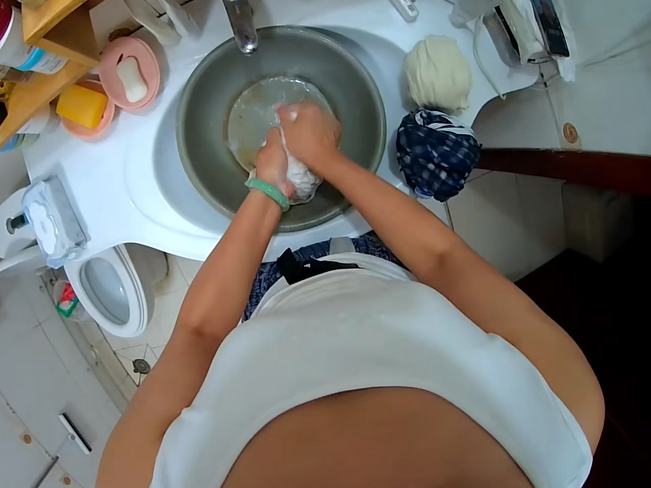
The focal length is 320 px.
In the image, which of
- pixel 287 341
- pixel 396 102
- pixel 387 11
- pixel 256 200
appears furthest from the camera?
pixel 396 102

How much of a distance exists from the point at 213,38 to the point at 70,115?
323mm

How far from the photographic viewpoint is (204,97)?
49.7 cm

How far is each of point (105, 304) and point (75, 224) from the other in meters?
0.819

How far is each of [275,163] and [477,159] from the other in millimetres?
346

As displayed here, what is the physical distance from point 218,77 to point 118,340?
1.762 meters

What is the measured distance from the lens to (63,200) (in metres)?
0.481

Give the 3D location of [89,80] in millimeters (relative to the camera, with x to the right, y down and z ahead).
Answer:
(-444, -316, 415)

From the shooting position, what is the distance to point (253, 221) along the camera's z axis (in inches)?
16.10

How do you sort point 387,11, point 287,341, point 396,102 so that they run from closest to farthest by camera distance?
point 287,341
point 387,11
point 396,102

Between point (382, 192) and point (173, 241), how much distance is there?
16.20 inches

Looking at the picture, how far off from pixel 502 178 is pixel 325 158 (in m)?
1.411

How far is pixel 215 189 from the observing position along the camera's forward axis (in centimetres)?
55.8

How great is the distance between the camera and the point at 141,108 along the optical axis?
0.472 meters

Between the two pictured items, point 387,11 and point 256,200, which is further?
point 387,11

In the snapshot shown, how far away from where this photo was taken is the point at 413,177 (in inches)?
20.13

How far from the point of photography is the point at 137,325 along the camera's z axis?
1098 millimetres

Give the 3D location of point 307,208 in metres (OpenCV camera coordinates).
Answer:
(-0.033, -0.066, 0.584)

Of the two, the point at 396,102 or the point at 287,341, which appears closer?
the point at 287,341

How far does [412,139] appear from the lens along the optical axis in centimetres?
47.9

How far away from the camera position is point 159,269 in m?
1.333

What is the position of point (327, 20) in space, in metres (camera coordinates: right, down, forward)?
(0.019, -0.389, 0.452)
